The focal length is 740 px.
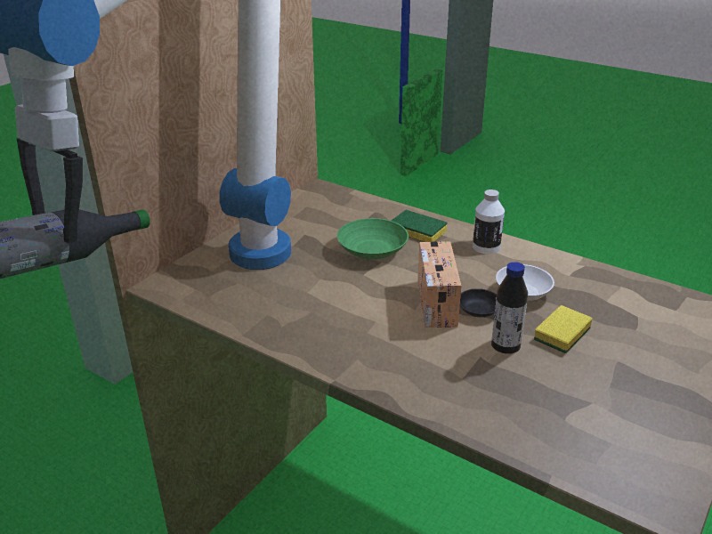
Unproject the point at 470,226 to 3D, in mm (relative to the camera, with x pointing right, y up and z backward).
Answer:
(266, 94, -1714)

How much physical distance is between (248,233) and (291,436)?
3.021 ft

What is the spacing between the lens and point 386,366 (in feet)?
4.23

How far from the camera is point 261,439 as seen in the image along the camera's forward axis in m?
2.11

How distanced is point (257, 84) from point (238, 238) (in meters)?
0.35

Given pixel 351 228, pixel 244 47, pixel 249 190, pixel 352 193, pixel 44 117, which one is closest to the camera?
pixel 44 117

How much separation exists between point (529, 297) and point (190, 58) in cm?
81.3

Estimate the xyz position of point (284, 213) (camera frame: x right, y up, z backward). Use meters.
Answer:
(-0.151, 0.113, -1.552)

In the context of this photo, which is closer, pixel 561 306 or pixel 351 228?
pixel 561 306

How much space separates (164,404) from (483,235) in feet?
2.71

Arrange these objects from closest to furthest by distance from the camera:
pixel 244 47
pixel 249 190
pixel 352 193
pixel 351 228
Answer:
pixel 244 47 → pixel 249 190 → pixel 351 228 → pixel 352 193

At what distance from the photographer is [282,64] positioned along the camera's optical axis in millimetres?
1697

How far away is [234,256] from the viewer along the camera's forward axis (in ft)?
5.13

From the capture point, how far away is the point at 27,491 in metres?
2.15

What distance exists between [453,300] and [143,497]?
126.8 centimetres

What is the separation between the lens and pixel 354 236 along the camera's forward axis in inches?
65.02

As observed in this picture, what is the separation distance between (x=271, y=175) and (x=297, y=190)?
37.9 centimetres

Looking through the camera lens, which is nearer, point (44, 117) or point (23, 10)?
point (23, 10)

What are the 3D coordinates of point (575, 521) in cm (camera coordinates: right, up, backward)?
(61.0, -70.9, -204.9)

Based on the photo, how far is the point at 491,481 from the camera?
7.127ft

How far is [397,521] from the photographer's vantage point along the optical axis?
2053 millimetres

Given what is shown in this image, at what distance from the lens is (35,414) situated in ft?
7.96

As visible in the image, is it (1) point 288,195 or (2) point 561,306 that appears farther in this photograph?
(1) point 288,195
